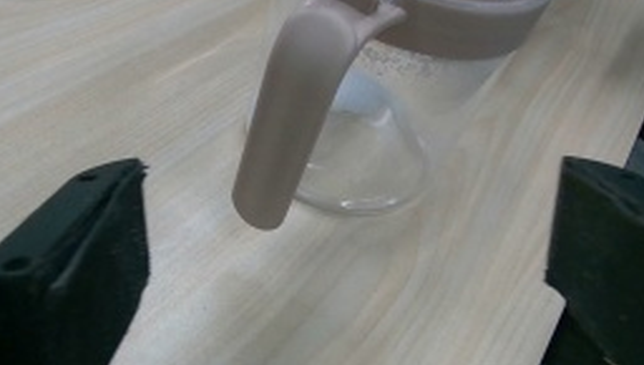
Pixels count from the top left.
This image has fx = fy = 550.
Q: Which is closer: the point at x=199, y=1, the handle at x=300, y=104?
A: handle at x=300, y=104
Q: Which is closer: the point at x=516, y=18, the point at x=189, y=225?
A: point at x=516, y=18
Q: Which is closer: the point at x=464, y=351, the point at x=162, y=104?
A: point at x=464, y=351
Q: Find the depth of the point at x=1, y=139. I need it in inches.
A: 7.2
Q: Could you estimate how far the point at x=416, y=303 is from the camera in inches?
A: 7.4
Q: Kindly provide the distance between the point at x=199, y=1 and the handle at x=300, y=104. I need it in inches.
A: 6.3
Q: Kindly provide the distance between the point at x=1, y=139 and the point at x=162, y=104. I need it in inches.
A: 2.3
